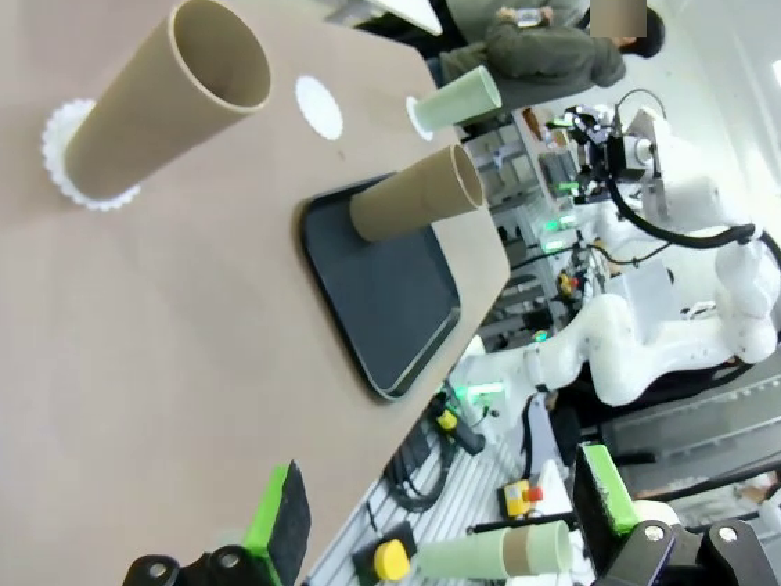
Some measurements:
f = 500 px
The width across the green cup at <470, 97> works out to 72 millimeters.
As for the black rounded-square tray and the green cup at <470, 97>, the farther away is the green cup.
The black rounded-square tray at <389, 291> and the green cup at <470, 97> sit about 418 millimeters from each other.
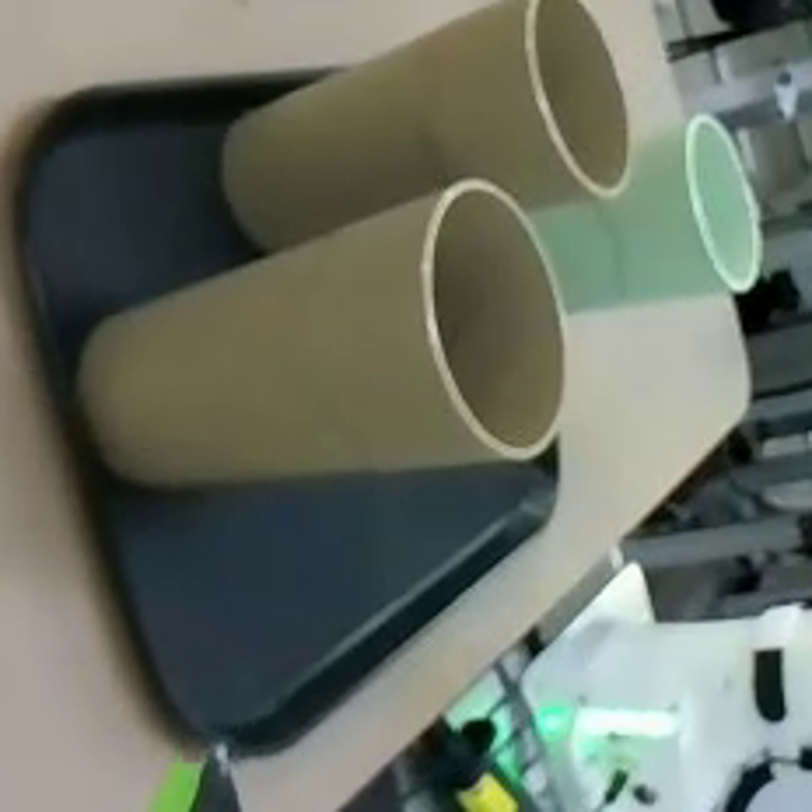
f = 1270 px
The width across the cup at <390, 344> works out to 67 millimeters.
As for the cup at <390, 344> and the black rounded-square tray, the farther away is the black rounded-square tray.
The black rounded-square tray at <264, 593> and the cup at <390, 344> sit about 169 millimeters from each other.
